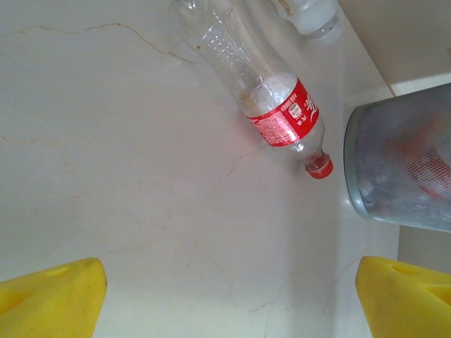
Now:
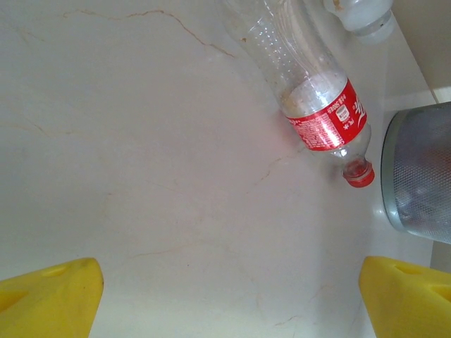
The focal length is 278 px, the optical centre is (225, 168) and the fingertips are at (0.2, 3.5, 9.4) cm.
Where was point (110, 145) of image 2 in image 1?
[75, 150]
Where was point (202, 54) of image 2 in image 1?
[161, 62]
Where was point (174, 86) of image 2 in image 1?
[135, 92]
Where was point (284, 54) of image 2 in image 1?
[236, 59]
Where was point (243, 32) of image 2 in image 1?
[197, 40]
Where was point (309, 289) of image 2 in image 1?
[280, 276]
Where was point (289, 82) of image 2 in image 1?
[245, 85]
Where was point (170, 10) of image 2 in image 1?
[126, 23]
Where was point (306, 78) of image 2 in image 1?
[259, 80]
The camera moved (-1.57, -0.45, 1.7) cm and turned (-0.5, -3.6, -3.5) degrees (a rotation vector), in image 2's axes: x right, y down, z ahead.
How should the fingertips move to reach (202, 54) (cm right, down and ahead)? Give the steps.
Match in image 1: (161, 62)
Lens distortion: small, but the parallax is too slight for a reliable depth
Depth by eye ≈ 21.2 cm
Right of the camera = (x − centre x) × depth / focal length = (202 − 225) × 21.2 / 278 = -1.8 cm
Down from the camera = (y − centre y) × depth / focal length = (54 − 168) × 21.2 / 278 = -8.7 cm
Offset = (right, down, depth) − fingertips = (-1.8, -8.7, 21.2) − (0.2, 3.5, 9.4) = (-2.0, -12.2, 11.8) cm
Between the fingers? no
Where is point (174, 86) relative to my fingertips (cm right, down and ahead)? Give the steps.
Match in image 1: (135, 92)
Lens distortion: small
With the camera's turn undone = (135, 92) rotated by (0.5, 3.6, 3.5) degrees = (158, 86)
Parallax in x = 158 − 174 = -16 px
Pixels from centre = 158 − 225 = -67 px
Depth = (focal length × move right − pixels from centre × move ahead) / parallax = (278 × (-1.57) − (-67) × 1.7) / (-16) = (-436.46 − (-113.9)) / (-16) = -322.56 / (-16) = 20.2 cm
Right of the camera = (x − centre x) × depth / focal length = (174 − 225) × 20.2 / 278 = -3.7 cm
Down from the camera = (y − centre y) × depth / focal length = (86 − 168) × 20.2 / 278 = -6.0 cm
Offset = (right, down, depth) − fingertips = (-3.7, -6.0, 20.2) − (0.2, 3.5, 9.4) = (-3.9, -9.5, 10.8) cm
Between the fingers? no
